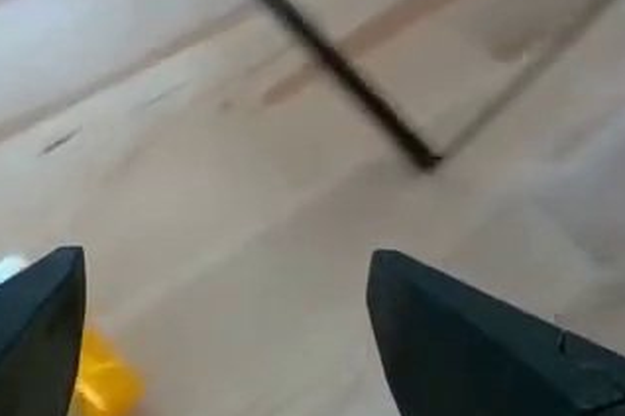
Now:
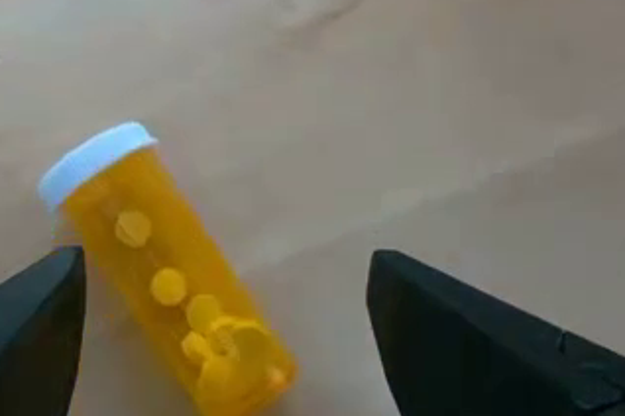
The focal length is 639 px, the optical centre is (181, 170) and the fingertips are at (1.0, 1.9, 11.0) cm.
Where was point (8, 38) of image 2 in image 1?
out of view
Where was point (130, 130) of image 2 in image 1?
[12, 260]
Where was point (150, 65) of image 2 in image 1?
[20, 213]
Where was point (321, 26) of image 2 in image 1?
[129, 163]
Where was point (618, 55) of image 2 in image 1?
[325, 139]
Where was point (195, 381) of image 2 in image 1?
[84, 404]
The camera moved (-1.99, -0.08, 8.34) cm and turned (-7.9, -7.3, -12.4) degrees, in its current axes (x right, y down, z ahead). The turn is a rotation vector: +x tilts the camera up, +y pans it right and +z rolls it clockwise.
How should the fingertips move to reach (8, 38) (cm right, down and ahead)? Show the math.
Match in image 1: out of view, so can't triangulate
Depth by eye ≈ 15.7 cm
Right of the camera = (x - centre x) * depth / focal length = (8 - 181) * 15.7 / 639 = -4.3 cm
Down from the camera = (y - centre y) * depth / focal length = (38 - 170) * 15.7 / 639 = -3.2 cm
From the fingertips = (right, down, depth) - fingertips = (-4.3, -3.2, 15.7) - (1.0, 1.9, 11.0) = (-5.3, -5.1, 4.7) cm
If I closed now, would that point be between the fingertips? no
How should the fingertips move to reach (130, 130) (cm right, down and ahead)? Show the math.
Match in image 1: (12, 260)
Lens distortion: small
Corrected for the turn = (12, 260) rotated by (7.9, 7.3, 12.4) degrees = (92, 142)
Shift in x = 92 - 130 = -38 px
Pixels from centre = 92 - 181 = -89 px
Depth = (focal length * move right - pixels from centre * move ahead) / shift = (639 * (-1.99) - (-89) * 8.34) / (-38) = (-1271.61 - (-742.26)) / (-38) = -529.35 / (-38) = 13.9 cm
Right of the camera = (x - centre x) * depth / focal length = (130 - 181) * 13.9 / 639 = -1.1 cm
Down from the camera = (y - centre y) * depth / focal length = (130 - 170) * 13.9 / 639 = -0.9 cm
From the fingertips = (right, down, depth) - fingertips = (-1.1, -0.9, 13.9) - (1.0, 1.9, 11.0) = (-2.1, -2.8, 2.9) cm
If I closed now, would that point be between the fingertips? no
